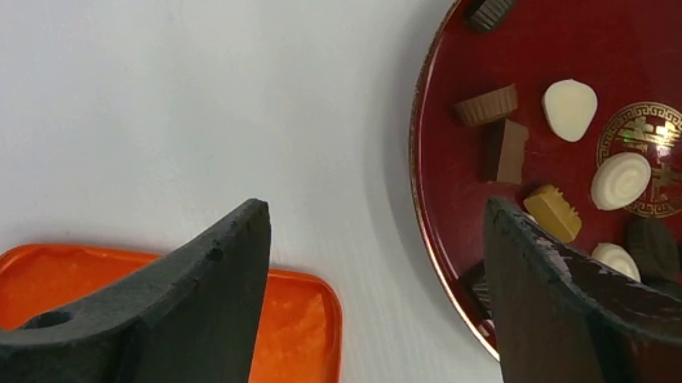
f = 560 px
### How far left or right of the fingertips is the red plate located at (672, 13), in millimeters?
Just about 186 millimeters right.

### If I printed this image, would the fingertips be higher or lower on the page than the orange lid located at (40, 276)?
In the image, the fingertips appear higher than the orange lid located at (40, 276).

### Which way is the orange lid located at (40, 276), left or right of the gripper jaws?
Hmm, left.

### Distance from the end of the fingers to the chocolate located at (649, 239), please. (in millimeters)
roughly 226 millimeters

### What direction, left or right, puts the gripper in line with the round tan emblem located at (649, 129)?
The answer is right.

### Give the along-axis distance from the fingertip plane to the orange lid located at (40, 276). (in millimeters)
Something like 49 millimeters.

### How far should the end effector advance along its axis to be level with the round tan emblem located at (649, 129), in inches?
5.3 inches.

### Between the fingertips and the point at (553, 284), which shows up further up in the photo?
In the photo, the fingertips appear further up.

